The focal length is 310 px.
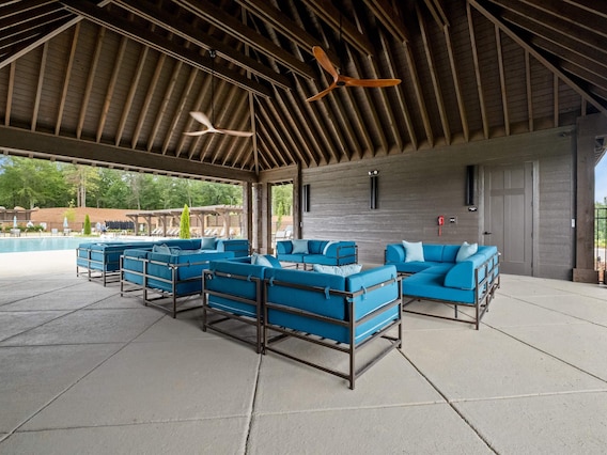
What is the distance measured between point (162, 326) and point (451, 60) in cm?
704

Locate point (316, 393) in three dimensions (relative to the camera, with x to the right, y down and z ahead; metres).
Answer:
(0.10, 1.20, 2.22)

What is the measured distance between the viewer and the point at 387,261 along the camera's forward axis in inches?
243

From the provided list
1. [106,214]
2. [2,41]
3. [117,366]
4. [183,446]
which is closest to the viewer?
[183,446]

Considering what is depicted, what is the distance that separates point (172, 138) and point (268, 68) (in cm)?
395

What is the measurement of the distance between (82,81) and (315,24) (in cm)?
536

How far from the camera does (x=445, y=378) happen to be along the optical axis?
95.0 inches

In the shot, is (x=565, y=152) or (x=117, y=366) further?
(x=565, y=152)

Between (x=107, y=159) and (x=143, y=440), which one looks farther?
(x=107, y=159)

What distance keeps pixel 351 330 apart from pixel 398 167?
7335 millimetres

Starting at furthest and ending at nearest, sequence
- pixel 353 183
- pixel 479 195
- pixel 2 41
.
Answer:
pixel 353 183, pixel 479 195, pixel 2 41

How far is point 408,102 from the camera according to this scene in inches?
301

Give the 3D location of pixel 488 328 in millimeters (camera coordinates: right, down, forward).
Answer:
(2157, 1173, 3564)

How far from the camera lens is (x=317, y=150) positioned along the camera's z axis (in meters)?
9.98

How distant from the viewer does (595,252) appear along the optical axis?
6.42 m

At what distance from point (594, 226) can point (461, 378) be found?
611 centimetres

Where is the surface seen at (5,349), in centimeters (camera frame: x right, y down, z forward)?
(-291, 120, 306)

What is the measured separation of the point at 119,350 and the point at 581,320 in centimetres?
529

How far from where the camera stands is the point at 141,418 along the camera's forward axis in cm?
194

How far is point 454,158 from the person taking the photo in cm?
786

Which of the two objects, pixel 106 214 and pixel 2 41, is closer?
pixel 2 41

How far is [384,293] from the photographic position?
2.83 m

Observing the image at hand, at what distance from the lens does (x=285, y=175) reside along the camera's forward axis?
37.3ft
